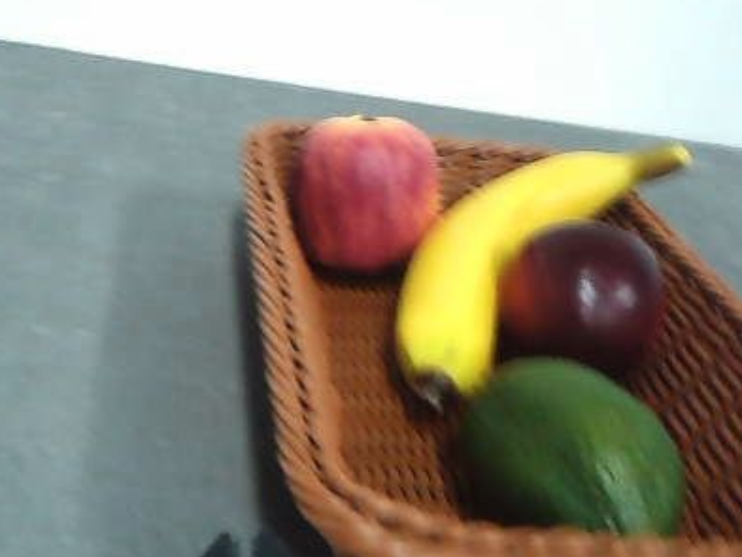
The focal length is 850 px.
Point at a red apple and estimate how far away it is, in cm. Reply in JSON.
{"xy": [369, 176], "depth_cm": 38.0}
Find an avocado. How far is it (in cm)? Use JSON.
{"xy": [561, 446], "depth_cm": 25.3}
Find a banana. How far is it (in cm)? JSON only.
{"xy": [448, 293], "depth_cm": 34.4}
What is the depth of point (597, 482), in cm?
24.3
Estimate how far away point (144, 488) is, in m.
0.30
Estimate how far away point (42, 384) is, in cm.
33.7
